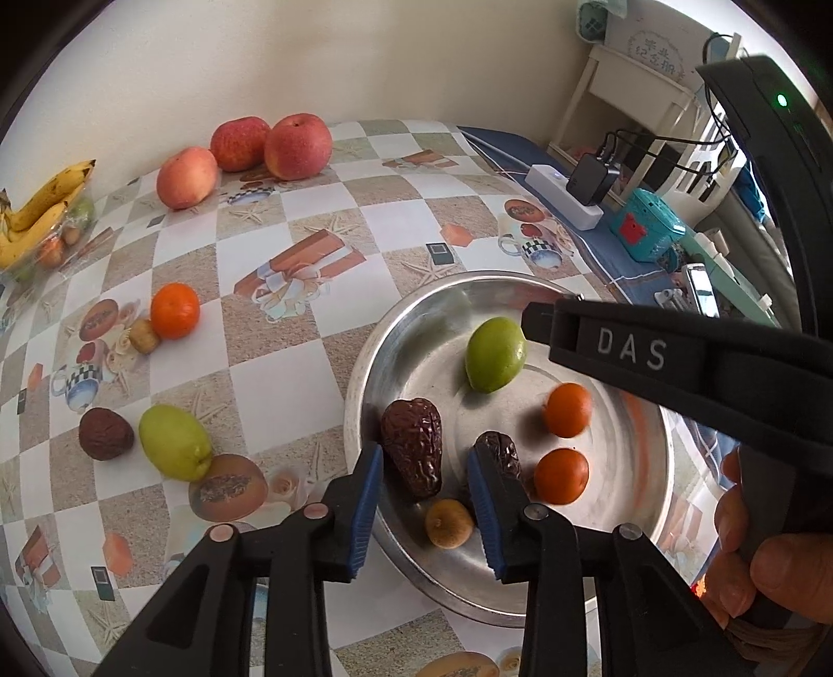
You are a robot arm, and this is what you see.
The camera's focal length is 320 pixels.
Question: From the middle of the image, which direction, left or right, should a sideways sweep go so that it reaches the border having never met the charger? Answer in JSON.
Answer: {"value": "left"}

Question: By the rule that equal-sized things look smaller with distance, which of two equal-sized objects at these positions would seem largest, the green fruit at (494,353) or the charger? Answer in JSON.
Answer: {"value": "the green fruit"}

